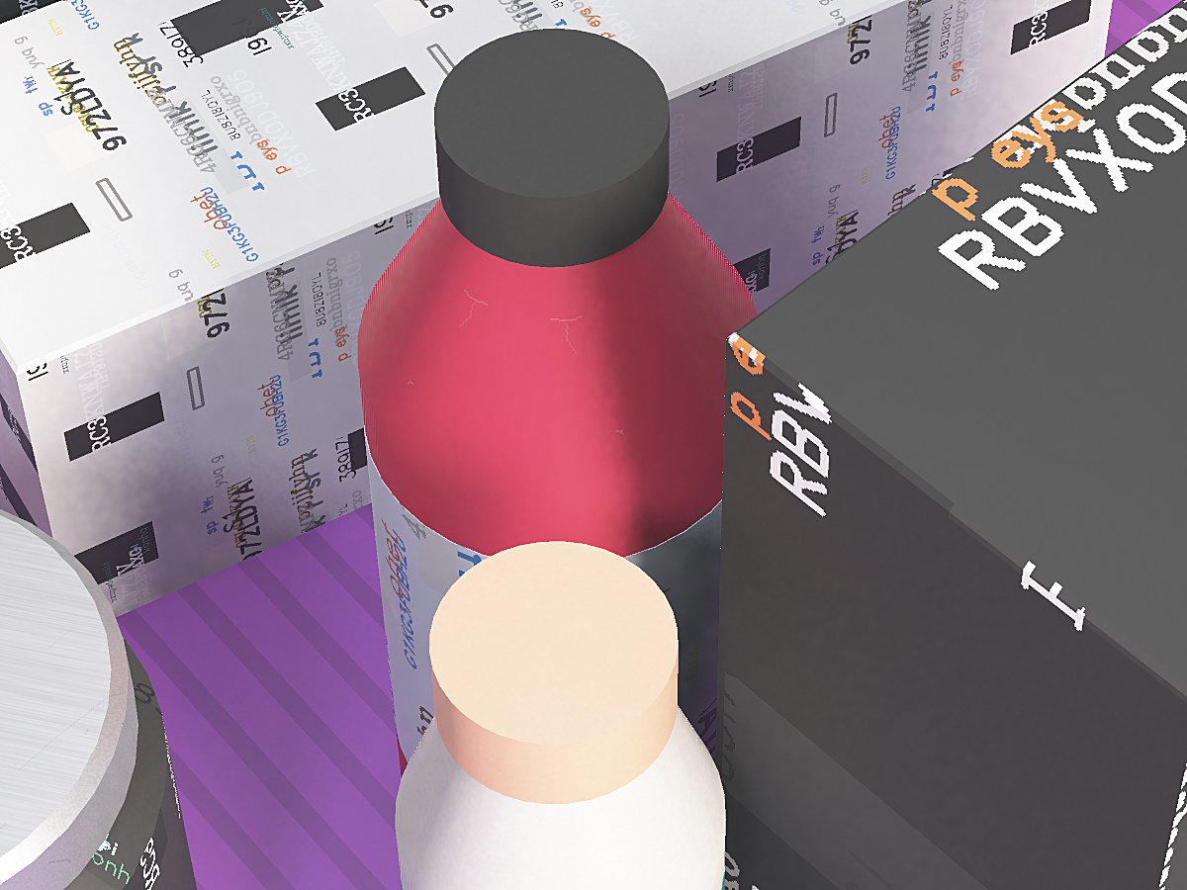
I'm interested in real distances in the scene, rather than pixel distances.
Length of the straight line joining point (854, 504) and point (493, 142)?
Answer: 2.9 in.
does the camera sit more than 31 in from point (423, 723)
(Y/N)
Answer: N.
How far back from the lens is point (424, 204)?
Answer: 21.0 in.
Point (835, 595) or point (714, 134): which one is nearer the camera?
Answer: Point (835, 595).
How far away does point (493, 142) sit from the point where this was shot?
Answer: 16.9 in.
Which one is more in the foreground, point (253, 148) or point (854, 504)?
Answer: Point (854, 504).
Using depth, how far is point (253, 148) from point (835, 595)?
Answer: 6.6 in.
